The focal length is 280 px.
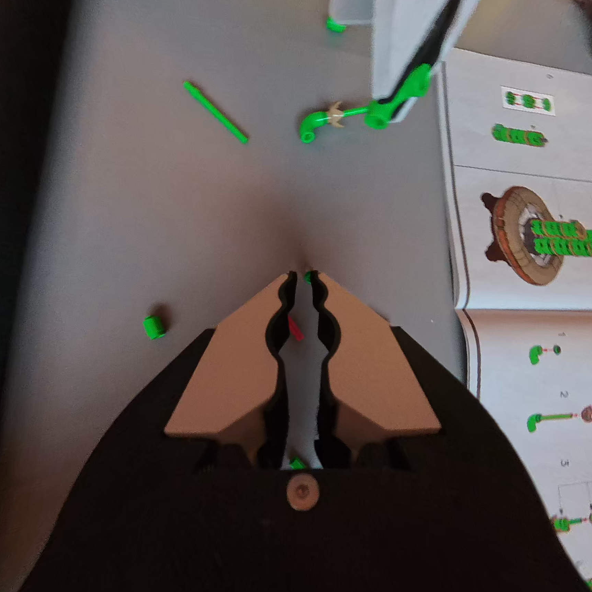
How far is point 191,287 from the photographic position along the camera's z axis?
15.3cm

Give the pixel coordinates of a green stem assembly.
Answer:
[367,111]

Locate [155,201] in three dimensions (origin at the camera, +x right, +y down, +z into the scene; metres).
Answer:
(-0.077, -0.052, 0.157)

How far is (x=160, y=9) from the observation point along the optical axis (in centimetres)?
17.5

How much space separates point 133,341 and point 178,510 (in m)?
0.116

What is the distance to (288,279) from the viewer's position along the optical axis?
124mm

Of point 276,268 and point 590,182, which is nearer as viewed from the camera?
point 276,268

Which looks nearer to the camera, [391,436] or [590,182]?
[391,436]

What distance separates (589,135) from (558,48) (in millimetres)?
80

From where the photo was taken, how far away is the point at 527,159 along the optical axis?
198mm

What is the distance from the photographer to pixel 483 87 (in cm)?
20.3

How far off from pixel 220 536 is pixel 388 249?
0.530 feet

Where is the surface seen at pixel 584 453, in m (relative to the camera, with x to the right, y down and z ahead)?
(0.186, 0.101, 0.169)

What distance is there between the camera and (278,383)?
7.6 centimetres

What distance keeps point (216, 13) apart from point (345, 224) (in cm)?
15.8

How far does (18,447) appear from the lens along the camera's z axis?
131 mm

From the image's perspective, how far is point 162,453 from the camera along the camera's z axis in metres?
0.061
